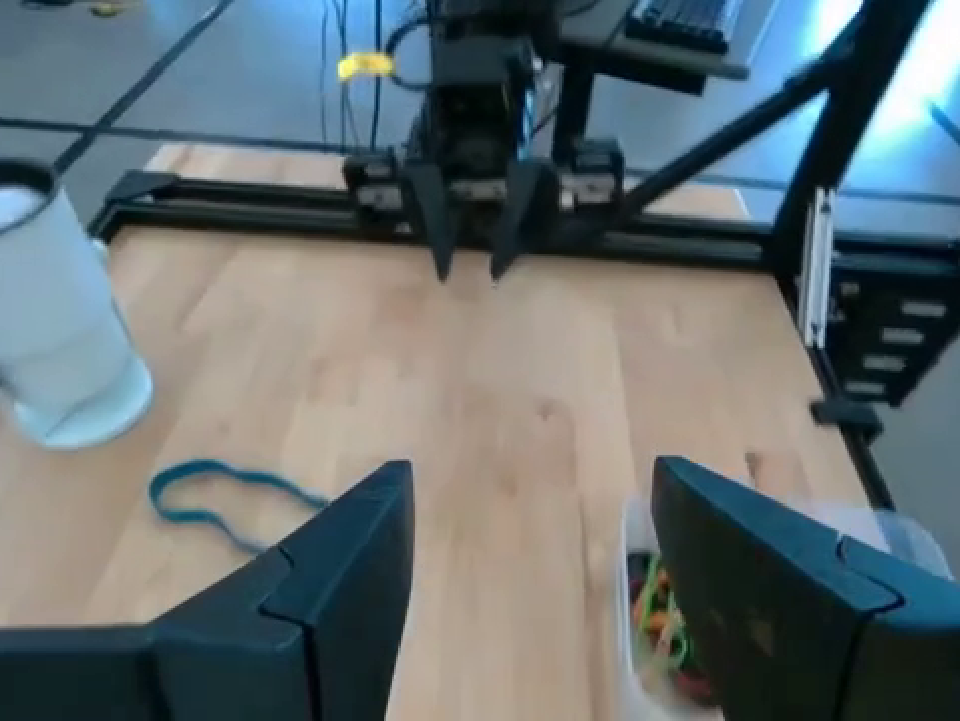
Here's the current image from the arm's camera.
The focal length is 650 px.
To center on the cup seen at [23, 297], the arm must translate left.
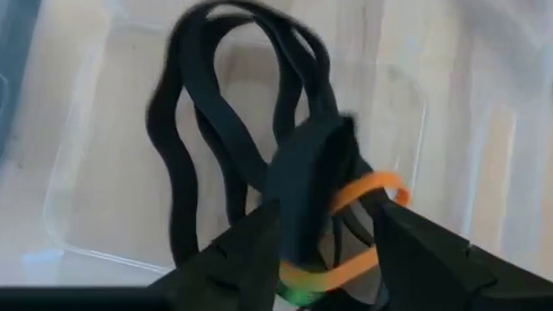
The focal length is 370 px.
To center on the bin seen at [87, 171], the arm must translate left.
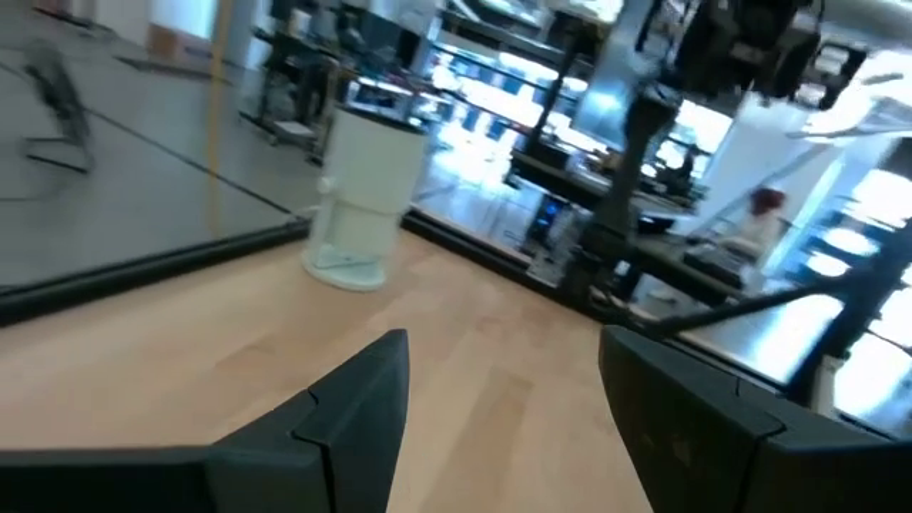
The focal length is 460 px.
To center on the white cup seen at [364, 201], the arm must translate left.
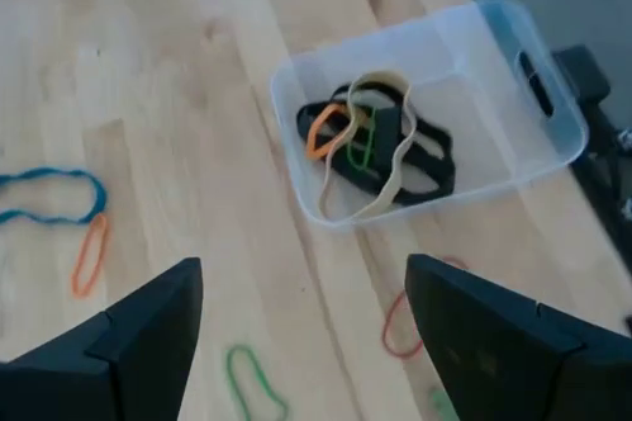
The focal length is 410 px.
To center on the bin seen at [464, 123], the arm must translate right.
